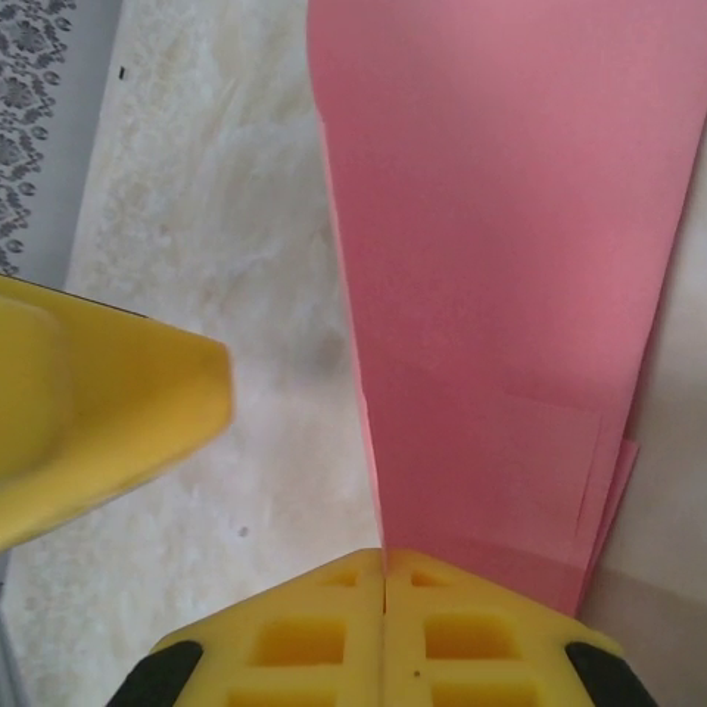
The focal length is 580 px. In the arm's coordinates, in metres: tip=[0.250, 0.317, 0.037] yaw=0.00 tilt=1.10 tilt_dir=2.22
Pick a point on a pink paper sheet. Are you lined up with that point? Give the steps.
Pink paper sheet: at (513, 139)
Spot straight below the gripper: (492, 575)
Gap right in the image ≈ 0.017 m
Gap up in the image ≈ 0.088 m
Image right, in the arm's axes = (cos(yaw), sin(yaw)) = (cos(0.00), sin(0.00)) = (1.000, 0.000)
Image up, in the arm's axes = (-sin(yaw), cos(yaw)) = (0.000, 1.000)
Move = gap right × image right + gap up × image up = 0.017 × (1.000, 0.000) + 0.088 × (0.000, 1.000) = (0.017, 0.088) m
New position = tip + move = (0.250, 0.317) + (0.017, 0.088) = (0.267, 0.405) m
Distance to move = √(0.017² + 0.088²) = 0.090 m
Lined up (within 0.02 m)? 0.090 ≥ 0.02, so no
